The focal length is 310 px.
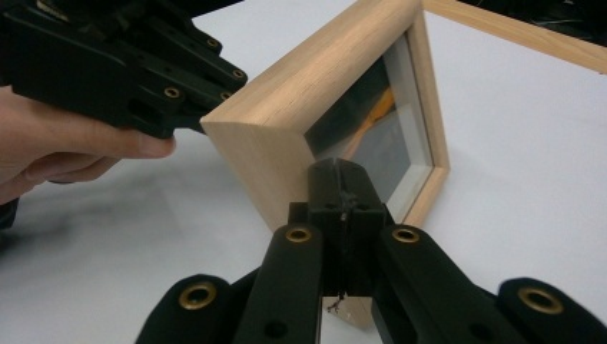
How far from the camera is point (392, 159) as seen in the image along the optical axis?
17.6cm

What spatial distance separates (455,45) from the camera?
0.331 m

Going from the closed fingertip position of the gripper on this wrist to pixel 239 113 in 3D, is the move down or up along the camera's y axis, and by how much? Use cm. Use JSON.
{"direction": "up", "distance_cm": 2.3}

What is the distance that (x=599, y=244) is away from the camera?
178 mm

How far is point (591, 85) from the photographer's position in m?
0.271

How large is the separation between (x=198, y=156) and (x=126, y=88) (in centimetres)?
14.1

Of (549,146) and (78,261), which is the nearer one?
(78,261)

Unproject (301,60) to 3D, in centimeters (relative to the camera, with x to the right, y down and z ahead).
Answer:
(-0.1, -3.7, 10.3)

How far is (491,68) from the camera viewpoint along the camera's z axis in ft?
0.981

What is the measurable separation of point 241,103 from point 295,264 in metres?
0.054

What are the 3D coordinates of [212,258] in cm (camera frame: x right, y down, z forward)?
(-5.5, 5.3, 19.1)

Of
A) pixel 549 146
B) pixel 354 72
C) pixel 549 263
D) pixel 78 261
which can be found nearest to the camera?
pixel 354 72

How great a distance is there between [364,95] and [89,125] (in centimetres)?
11.8

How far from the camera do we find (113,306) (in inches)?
6.91

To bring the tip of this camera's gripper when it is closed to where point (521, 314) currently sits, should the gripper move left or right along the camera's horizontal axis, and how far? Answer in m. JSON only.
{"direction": "right", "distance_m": 0.027}

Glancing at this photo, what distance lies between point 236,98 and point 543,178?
21.8cm

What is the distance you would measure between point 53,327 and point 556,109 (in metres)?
0.382

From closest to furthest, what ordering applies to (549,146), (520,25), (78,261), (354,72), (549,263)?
(354,72) → (549,263) → (78,261) → (549,146) → (520,25)

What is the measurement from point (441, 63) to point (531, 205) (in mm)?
172

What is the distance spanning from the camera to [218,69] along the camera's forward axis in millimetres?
146

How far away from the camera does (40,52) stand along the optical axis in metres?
0.102

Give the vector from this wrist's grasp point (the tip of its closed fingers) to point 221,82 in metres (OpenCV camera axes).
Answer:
(-0.048, -0.049, 0.036)

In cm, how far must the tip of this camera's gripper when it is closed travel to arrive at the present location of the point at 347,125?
3.6

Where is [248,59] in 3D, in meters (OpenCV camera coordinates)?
(-0.060, -0.124, 0.343)

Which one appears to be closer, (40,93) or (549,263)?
(40,93)

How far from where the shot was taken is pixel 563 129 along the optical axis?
0.239 meters
